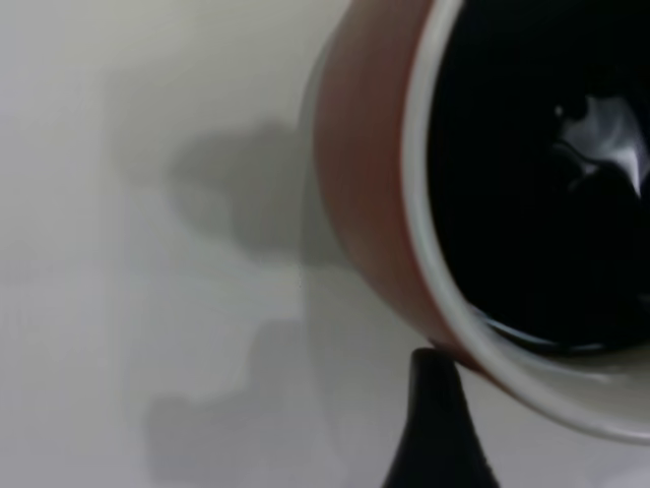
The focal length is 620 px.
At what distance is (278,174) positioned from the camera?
17.6 cm

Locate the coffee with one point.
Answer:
[527, 183]

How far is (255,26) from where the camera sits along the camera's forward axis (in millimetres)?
169

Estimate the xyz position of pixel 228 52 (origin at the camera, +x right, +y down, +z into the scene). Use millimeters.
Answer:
(-28, -54, 170)

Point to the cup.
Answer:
(367,183)

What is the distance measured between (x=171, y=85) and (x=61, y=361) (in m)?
0.086

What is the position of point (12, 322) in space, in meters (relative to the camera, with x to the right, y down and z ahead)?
(-0.091, 0.020, 0.180)

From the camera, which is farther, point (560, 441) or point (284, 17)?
point (560, 441)

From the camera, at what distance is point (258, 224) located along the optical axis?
0.178 metres

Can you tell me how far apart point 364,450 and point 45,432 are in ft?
0.310

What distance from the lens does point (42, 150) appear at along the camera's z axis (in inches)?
6.82

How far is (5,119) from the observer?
17.1 centimetres

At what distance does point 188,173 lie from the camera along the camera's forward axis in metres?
0.175

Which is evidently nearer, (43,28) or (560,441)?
(43,28)

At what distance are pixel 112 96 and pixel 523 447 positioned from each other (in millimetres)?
158

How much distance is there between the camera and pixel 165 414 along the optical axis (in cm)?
18.6

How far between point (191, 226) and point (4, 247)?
52 millimetres

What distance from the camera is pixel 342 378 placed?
186mm
